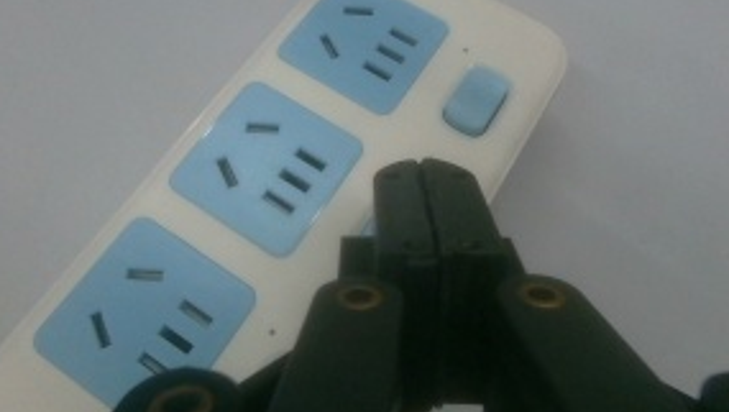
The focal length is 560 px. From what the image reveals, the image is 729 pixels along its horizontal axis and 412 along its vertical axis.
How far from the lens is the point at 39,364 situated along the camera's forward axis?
0.382 ft

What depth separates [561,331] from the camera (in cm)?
6.5

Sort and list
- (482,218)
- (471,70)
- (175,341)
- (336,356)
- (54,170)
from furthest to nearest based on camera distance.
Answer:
(54,170), (471,70), (175,341), (482,218), (336,356)

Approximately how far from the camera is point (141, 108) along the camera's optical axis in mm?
170

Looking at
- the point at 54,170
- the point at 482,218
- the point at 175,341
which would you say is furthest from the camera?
the point at 54,170

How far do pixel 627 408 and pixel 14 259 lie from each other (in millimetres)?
157

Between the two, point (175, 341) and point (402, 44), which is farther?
point (402, 44)

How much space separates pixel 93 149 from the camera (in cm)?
16.5

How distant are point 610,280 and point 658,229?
2.3cm

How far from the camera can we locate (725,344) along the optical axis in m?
0.152

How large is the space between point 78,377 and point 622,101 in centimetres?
16.8

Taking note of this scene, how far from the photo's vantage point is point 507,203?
163 millimetres

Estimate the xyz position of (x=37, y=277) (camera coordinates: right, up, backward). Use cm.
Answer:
(-8.8, -1.9, -15.2)

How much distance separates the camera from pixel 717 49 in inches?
7.25

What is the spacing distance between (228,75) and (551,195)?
106 millimetres

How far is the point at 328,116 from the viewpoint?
137mm

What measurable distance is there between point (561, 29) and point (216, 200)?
130 mm

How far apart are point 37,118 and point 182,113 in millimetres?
44

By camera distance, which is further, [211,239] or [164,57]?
[164,57]

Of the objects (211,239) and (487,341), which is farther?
(211,239)

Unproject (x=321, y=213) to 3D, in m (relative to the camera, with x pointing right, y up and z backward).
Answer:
(-0.010, -0.002, -0.129)

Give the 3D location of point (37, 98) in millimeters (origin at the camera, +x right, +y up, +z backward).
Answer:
(-101, 33, -170)

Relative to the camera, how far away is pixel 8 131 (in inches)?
6.52
